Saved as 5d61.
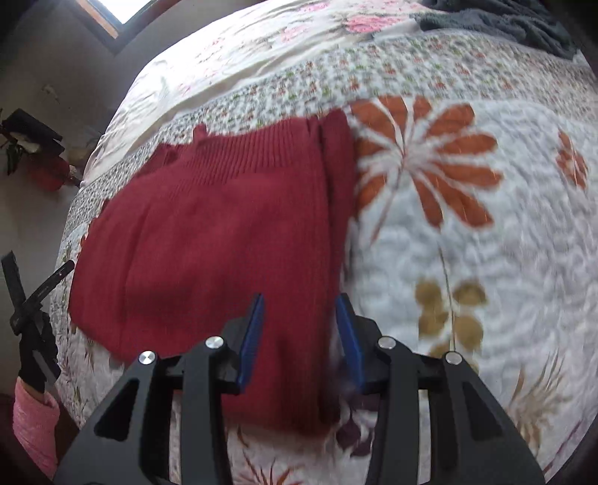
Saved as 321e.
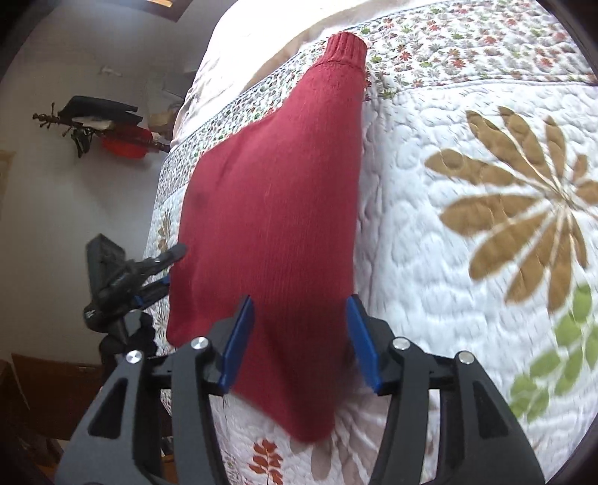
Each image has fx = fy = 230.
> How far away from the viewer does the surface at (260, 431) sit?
193 millimetres
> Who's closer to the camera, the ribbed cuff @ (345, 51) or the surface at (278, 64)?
the ribbed cuff @ (345, 51)
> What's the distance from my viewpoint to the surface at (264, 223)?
141 millimetres
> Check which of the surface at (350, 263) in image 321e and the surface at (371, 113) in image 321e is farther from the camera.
the surface at (371, 113) in image 321e
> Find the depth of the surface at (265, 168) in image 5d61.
211 millimetres
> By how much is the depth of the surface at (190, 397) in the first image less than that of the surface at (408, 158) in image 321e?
90 millimetres
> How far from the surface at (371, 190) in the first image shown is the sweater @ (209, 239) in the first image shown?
146 millimetres
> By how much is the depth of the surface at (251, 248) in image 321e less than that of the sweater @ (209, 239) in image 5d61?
56 millimetres
